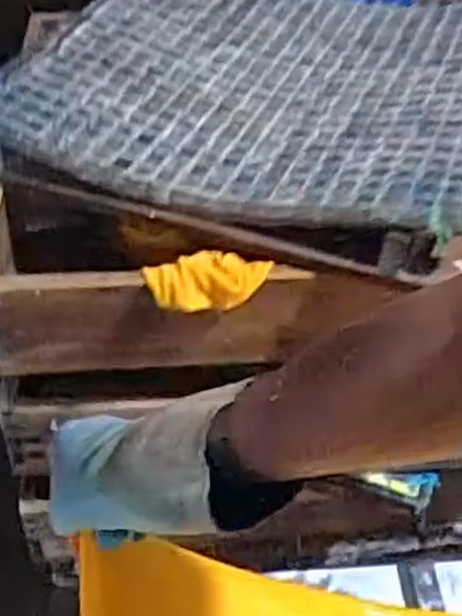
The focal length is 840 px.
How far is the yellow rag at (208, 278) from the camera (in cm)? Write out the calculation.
Endpoints: (142, 274), (274, 265)
Real size ≈ 10.8 cm
Size in pixels = √((274 − 142)² + (274 − 265)²) = 132 px
Depth = focal length × real size / size in pixels = 840 × 10.8 / 132 = 68.7 cm
